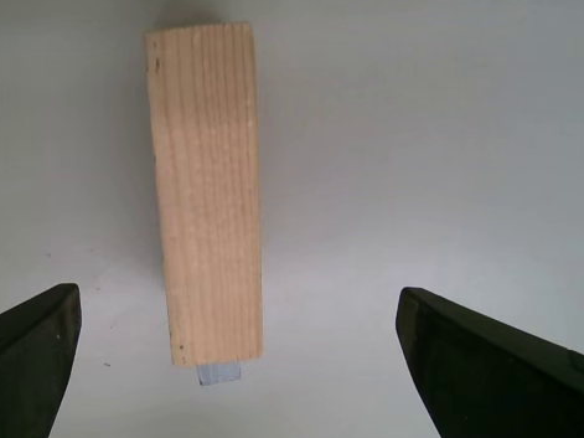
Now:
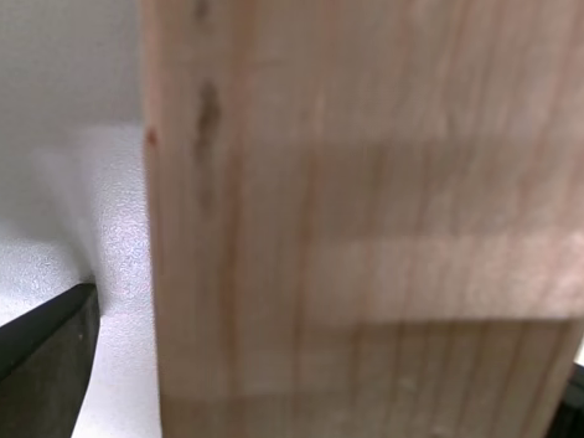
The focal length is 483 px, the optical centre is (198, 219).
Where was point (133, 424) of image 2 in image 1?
[151, 267]
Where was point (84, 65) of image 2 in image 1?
[127, 80]
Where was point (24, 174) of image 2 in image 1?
[101, 128]
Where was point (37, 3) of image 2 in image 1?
[109, 57]
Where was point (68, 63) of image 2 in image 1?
[120, 80]
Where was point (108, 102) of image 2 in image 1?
[136, 95]
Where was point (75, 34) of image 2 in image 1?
[123, 68]
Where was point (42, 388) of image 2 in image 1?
on the gripper
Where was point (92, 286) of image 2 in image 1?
on the gripper
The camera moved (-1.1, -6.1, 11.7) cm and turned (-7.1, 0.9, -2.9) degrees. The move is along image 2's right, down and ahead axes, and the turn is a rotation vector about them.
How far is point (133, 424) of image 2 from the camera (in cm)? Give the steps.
In image 1: (151, 267)
Lens distortion: small
Without the rotation = (151, 267) rotated by (7.1, -0.9, 2.9) degrees = (143, 204)
Parallax in y = 204 - 424 = -220 px
Pixels from centre = 204 - 219 = -15 px
Depth = (focal length · move down - pixels from centre · move ahead) / parallax = (483 · (-6.1) - (-15) · 11.7) / (-220) = (-2946.3 - (-175.5)) / (-220) = -2770.8 / (-220) = 12.6 cm
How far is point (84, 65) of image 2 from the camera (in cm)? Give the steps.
In image 1: (127, 80)
Lens distortion: small
Without the rotation = (127, 80) rotated by (7.1, -0.9, 2.9) degrees = (125, 8)
Parallax in y = 8 - 65 = -57 px
Pixels from centre = 8 - 219 = -211 px
Depth = (focal length · move down - pixels from centre · move ahead) / parallax = (483 · (-6.1) - (-211) · 11.7) / (-57) = (-2946.3 - (-2468.7)) / (-57) = -477.6 / (-57) = 8.4 cm
